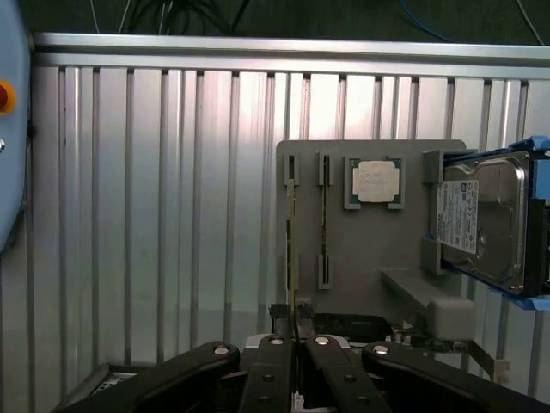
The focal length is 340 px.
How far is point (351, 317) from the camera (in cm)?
34.6
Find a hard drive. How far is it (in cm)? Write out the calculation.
Position in the image: (491, 208)
Edges: (492, 285), (493, 151)
Apparent span = √((493 − 492)² + (285 − 151)²) = 134 px
Real span ≈ 10.3 cm
Distance from the camera = focal length × real span / apparent span = 340 × 10.3 / 134 = 26.1 cm
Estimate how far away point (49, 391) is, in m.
0.401
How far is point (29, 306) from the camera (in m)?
0.395
